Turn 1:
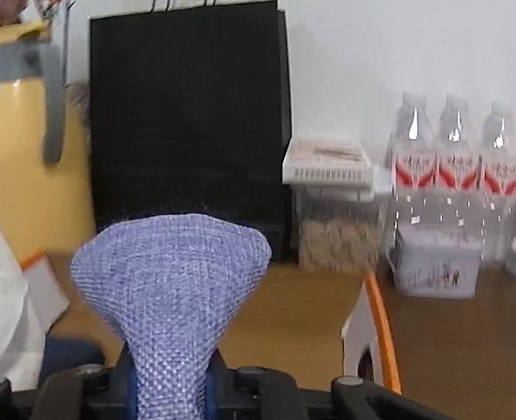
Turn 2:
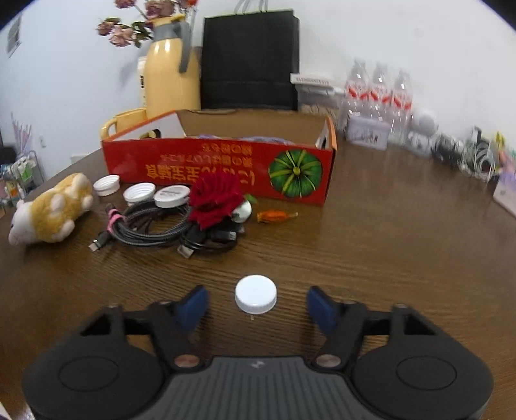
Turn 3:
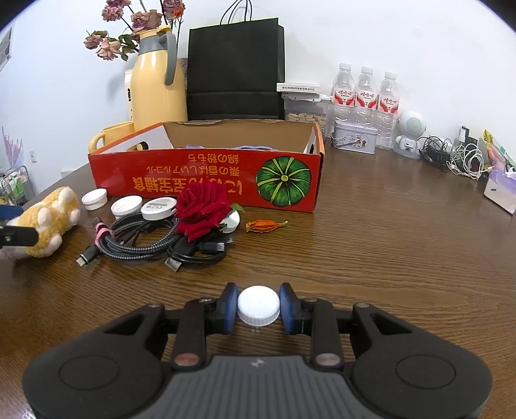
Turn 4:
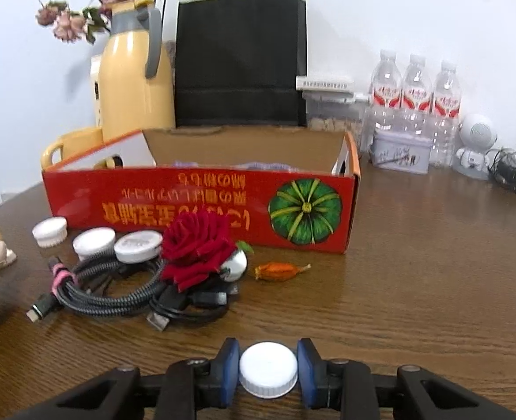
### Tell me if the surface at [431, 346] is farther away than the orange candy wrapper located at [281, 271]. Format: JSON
{"estimate": false}

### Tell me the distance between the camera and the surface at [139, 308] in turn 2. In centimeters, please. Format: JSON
{"estimate_cm": 15.3}

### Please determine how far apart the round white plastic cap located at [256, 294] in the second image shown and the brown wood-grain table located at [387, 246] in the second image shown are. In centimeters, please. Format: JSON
{"estimate_cm": 15.0}

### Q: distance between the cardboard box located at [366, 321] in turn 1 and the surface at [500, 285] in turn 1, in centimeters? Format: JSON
{"estimate_cm": 29.7}

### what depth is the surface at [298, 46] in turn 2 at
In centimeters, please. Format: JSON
{"estimate_cm": 51.5}

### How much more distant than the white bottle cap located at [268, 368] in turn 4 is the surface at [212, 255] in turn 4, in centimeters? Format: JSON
{"estimate_cm": 9.6}

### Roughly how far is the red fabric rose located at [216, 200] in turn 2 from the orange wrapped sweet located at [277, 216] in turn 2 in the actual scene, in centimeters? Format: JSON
{"estimate_cm": 6.9}

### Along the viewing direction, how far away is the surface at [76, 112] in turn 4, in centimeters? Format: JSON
{"estimate_cm": 85.5}

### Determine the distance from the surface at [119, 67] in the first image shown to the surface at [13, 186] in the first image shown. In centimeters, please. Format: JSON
{"estimate_cm": 20.7}

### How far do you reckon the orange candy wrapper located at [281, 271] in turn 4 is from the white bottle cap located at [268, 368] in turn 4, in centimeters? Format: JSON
{"estimate_cm": 13.1}

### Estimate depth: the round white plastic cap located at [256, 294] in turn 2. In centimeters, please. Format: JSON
{"estimate_cm": 15.8}

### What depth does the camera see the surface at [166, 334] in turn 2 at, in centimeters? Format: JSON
{"estimate_cm": 6.5}

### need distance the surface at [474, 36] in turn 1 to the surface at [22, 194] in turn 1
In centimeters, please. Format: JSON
{"estimate_cm": 60.8}

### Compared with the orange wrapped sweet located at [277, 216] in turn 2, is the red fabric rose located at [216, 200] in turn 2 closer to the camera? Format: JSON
{"estimate": true}

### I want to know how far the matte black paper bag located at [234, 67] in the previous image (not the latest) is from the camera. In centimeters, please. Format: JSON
{"estimate_cm": 49.8}

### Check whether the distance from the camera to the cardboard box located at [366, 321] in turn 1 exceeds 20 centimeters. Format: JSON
{"estimate": true}

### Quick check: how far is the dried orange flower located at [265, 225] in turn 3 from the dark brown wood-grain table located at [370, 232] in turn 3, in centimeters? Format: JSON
{"estimate_cm": 11.6}

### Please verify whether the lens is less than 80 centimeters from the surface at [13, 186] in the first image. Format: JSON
{"estimate": true}

